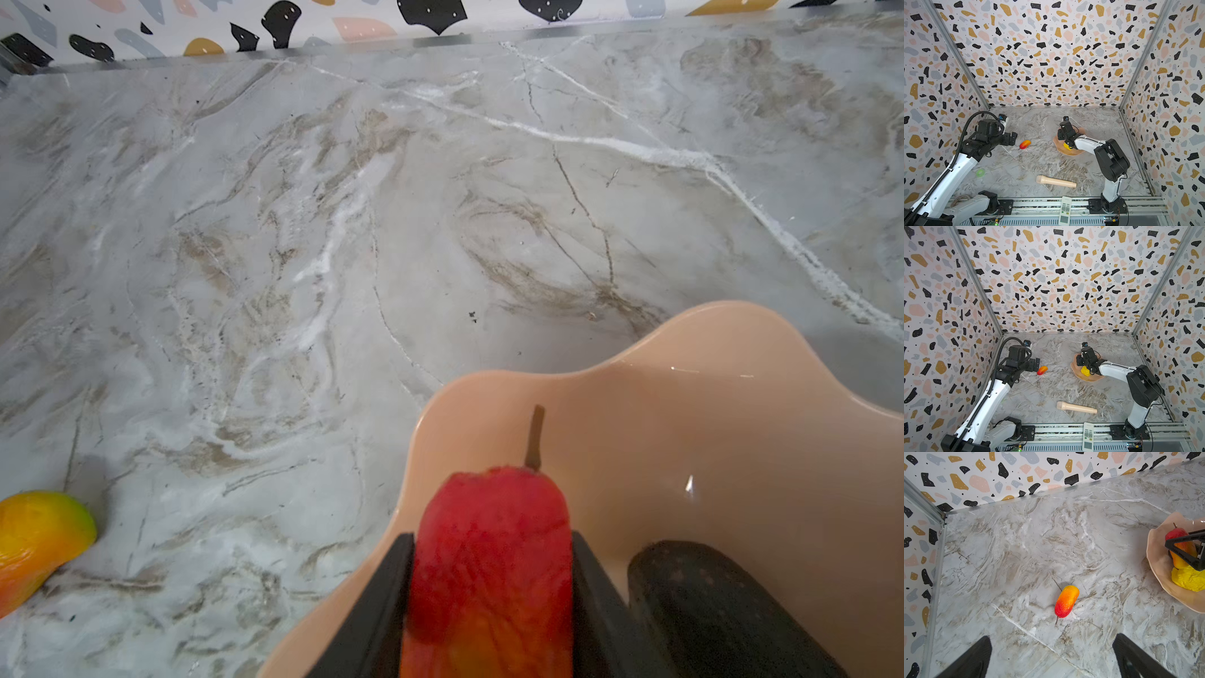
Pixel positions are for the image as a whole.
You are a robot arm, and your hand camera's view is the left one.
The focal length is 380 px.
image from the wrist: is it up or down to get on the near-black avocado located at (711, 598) Down
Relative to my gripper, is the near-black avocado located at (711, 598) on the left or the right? Right
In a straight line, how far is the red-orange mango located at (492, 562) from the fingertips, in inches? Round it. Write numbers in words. One inch
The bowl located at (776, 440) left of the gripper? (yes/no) No
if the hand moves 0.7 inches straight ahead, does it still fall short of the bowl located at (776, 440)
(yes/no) Yes
